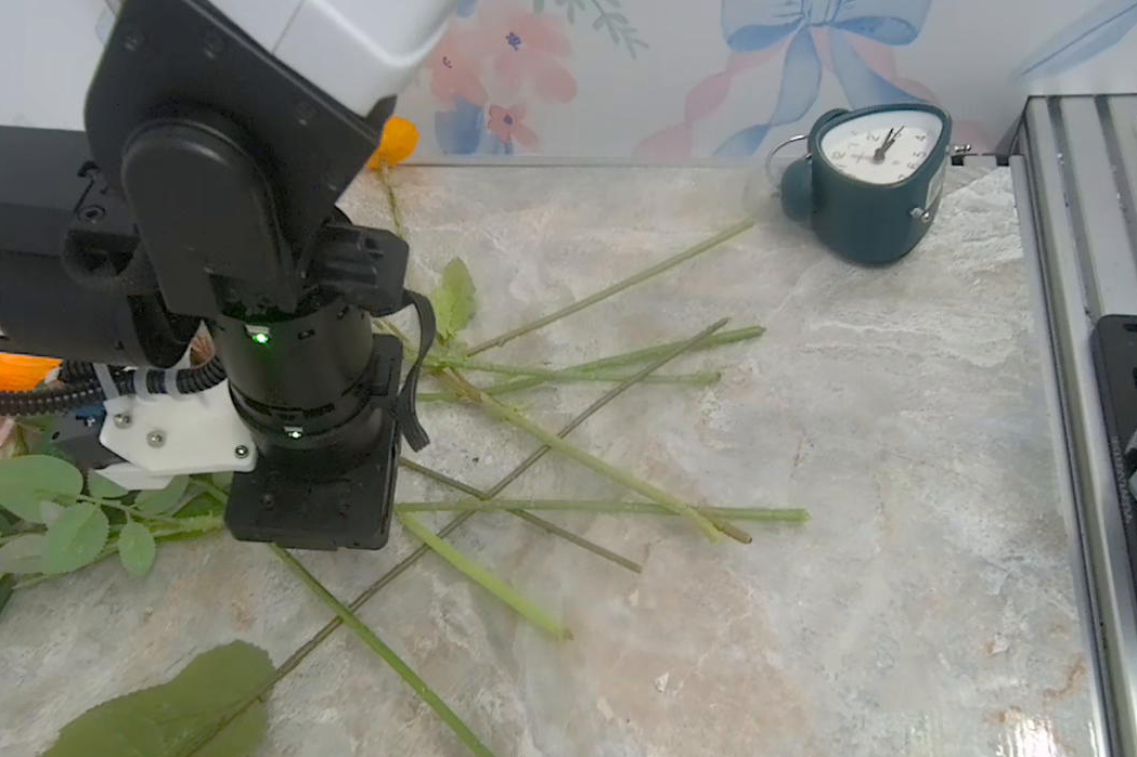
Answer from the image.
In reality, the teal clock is 9.2 cm wide.
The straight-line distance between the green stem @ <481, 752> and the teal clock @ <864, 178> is 36.7 cm.
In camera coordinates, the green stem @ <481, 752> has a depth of 32.8 cm.
